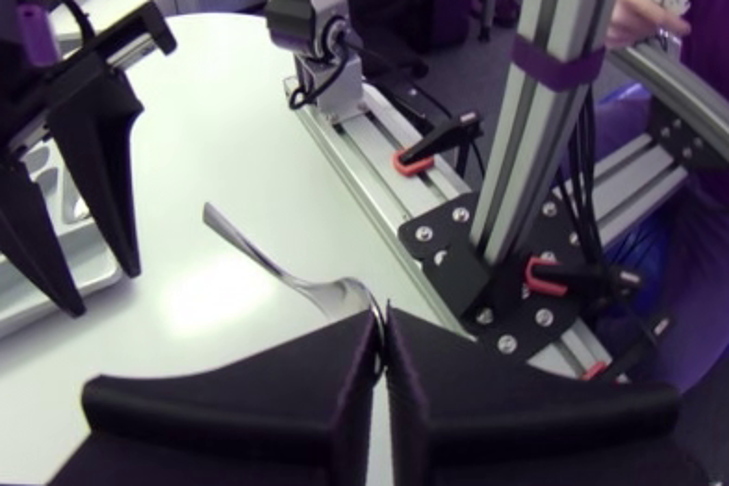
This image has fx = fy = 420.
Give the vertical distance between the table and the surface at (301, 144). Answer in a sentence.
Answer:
Relative to the table, the height of the surface at (301, 144) is 0.0 inches.
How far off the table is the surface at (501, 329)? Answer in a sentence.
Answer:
The surface at (501, 329) is 1.9 inches above the table.
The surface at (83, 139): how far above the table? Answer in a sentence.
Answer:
Relative to the table, the height of the surface at (83, 139) is 10.5 inches.
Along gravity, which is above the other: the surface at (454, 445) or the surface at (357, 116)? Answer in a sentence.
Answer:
Of the surface at (454, 445) and the surface at (357, 116), the surface at (454, 445) is higher.
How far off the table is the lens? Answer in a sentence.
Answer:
The camera is 13.9 inches above the table.
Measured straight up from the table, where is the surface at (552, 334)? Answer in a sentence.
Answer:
Relative to the table, the height of the surface at (552, 334) is 1.9 inches.
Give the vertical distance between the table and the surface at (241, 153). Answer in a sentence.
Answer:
Relative to the table, the height of the surface at (241, 153) is 0.0 inches.
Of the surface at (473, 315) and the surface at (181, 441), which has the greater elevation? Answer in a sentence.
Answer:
Of the surface at (473, 315) and the surface at (181, 441), the surface at (181, 441) is higher.
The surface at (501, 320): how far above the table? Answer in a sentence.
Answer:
Measured up from the table, the surface at (501, 320) is at 1.9 inches.
